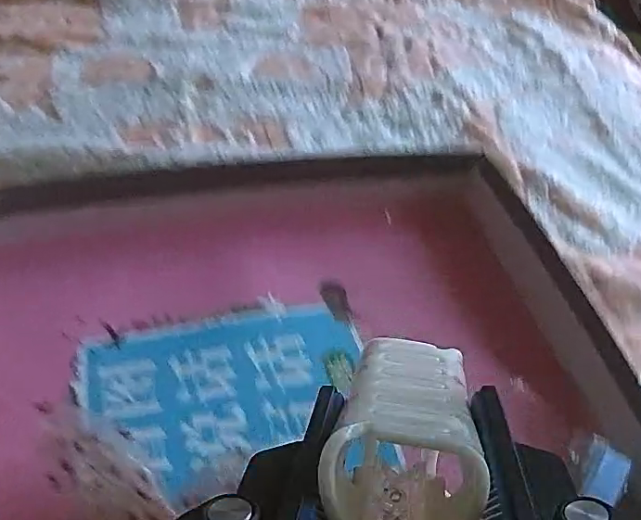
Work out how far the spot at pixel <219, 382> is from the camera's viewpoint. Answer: 22.9 centimetres.
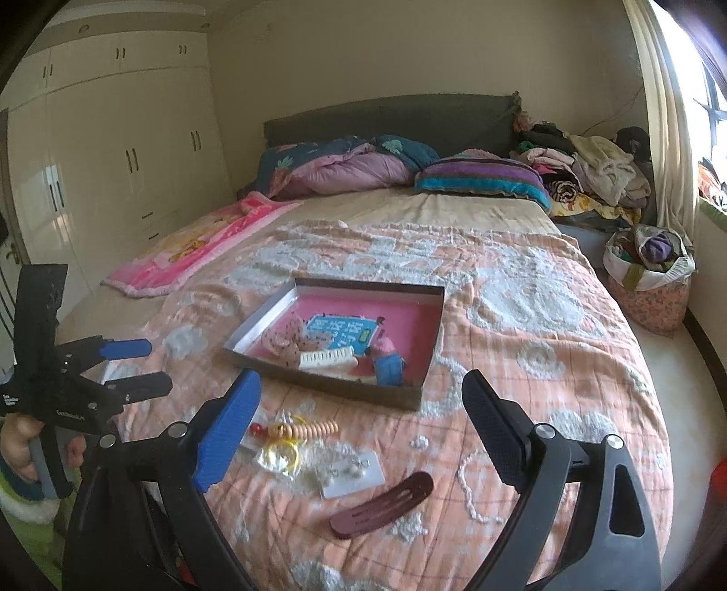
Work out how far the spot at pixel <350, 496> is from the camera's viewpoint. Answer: 23.1 centimetres.
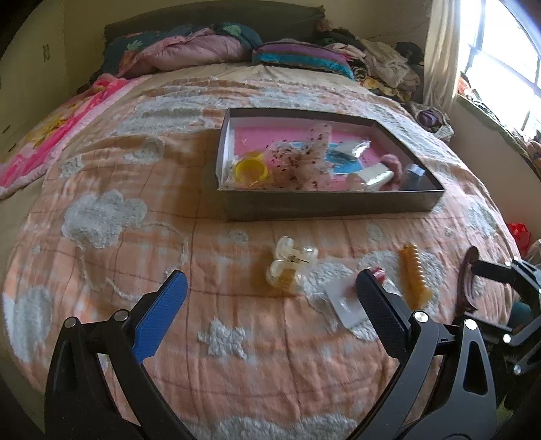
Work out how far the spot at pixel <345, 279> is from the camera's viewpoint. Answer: 17.2 centimetres.
